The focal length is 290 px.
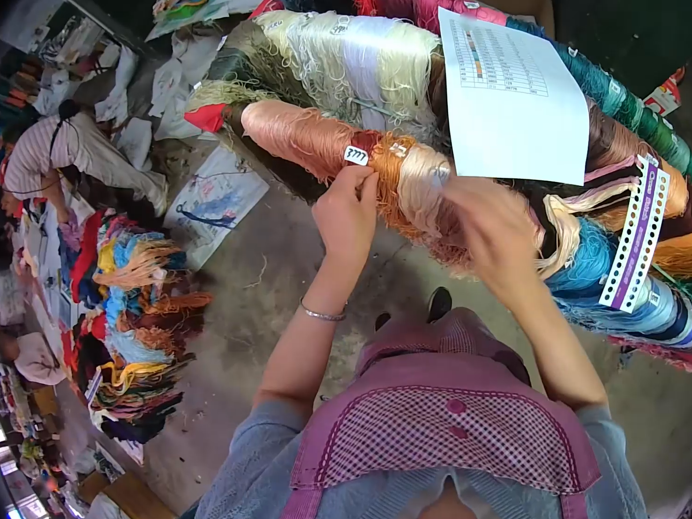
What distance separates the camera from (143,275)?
91.9cm

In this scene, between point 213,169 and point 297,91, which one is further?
point 213,169

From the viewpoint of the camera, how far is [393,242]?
4.258 feet

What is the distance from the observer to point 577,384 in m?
0.25

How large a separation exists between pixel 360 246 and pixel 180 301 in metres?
1.04

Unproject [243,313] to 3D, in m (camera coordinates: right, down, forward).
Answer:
(-0.562, 0.288, 1.490)

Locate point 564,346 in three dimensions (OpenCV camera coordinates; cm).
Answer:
(25.5, 10.3, 26.0)

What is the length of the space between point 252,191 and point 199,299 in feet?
2.18

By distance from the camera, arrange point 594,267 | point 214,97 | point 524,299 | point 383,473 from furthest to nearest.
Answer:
point 214,97 → point 594,267 → point 524,299 → point 383,473

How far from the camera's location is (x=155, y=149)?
1530mm

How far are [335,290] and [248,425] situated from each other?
197 mm

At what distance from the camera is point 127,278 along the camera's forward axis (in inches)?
36.13

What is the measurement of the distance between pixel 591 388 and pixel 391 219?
451 mm

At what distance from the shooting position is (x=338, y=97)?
511mm

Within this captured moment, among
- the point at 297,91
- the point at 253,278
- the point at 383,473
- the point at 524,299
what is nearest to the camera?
the point at 383,473

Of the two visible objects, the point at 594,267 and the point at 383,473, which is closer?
the point at 383,473

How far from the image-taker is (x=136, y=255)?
0.93 metres

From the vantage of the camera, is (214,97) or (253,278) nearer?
(214,97)

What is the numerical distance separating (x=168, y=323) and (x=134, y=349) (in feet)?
0.63

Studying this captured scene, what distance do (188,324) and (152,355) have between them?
233mm

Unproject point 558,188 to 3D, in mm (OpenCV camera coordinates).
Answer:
(320, -112, 346)

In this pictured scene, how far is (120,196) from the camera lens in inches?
66.02

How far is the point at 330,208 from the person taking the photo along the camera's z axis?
0.33 metres
